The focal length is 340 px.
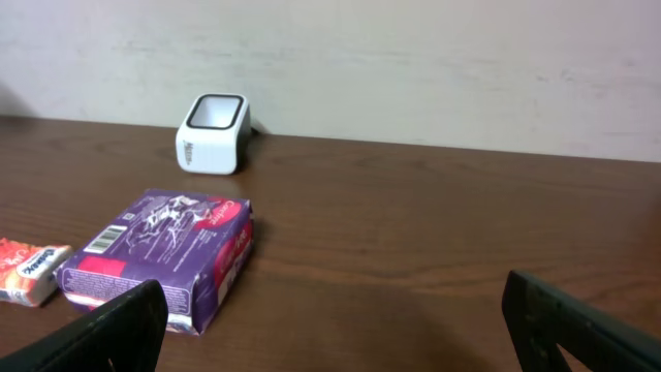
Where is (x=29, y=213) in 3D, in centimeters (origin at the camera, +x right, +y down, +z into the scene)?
(-35.5, 3.4, 39.5)

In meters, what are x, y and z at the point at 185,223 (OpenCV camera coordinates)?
(-0.126, 0.035, 0.296)

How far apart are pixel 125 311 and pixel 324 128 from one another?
54.8 centimetres

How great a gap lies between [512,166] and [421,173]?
15.7 centimetres

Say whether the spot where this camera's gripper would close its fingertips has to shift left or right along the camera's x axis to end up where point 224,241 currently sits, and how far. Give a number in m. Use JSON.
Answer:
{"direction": "left", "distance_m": 0.087}

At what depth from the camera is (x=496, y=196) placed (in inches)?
17.93

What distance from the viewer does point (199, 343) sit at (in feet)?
0.85

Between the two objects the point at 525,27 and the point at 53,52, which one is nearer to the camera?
the point at 525,27

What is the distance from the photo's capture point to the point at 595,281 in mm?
326

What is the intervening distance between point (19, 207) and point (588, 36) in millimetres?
800

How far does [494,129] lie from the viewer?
0.57 metres

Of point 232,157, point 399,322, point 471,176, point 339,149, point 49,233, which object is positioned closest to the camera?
point 399,322

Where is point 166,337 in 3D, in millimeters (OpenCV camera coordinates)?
(-127, 121, 263)

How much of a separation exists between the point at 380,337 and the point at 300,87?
430 mm

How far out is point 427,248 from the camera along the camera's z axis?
36.1 cm

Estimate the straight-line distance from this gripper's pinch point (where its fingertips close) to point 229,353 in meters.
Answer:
0.20

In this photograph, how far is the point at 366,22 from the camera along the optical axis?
1.677ft

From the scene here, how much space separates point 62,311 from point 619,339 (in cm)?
36.3

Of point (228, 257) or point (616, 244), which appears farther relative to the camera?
point (616, 244)

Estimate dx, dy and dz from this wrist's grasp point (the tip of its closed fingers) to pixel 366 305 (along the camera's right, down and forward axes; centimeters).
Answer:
(3.4, 7.2, 20.1)

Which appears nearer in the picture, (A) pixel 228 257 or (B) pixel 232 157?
(A) pixel 228 257

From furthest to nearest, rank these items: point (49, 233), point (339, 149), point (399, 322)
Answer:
1. point (339, 149)
2. point (49, 233)
3. point (399, 322)

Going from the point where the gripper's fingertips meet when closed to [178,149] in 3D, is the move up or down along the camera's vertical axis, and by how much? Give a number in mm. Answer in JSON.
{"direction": "up", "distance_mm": 85}

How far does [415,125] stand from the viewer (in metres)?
0.58

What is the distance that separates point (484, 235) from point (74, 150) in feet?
2.05

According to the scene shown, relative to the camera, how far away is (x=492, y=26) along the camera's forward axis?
1.615 ft

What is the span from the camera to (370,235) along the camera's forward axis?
1.246 ft
